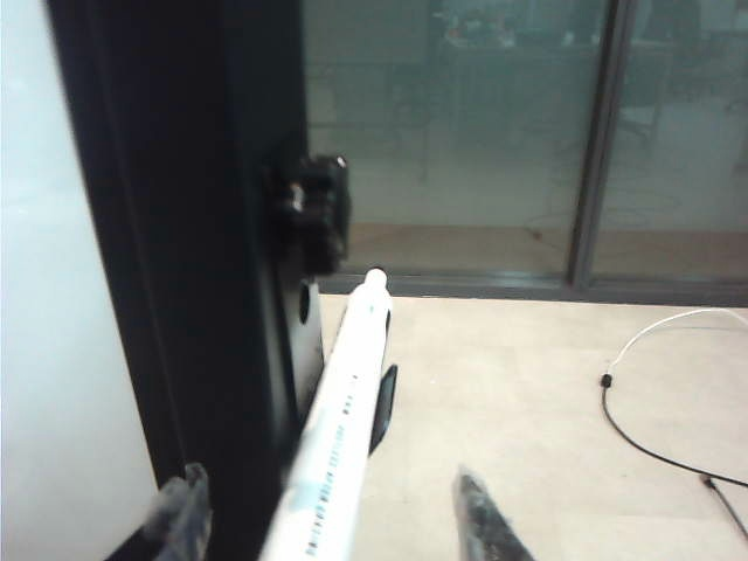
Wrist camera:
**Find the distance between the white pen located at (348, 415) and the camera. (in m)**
0.117 m

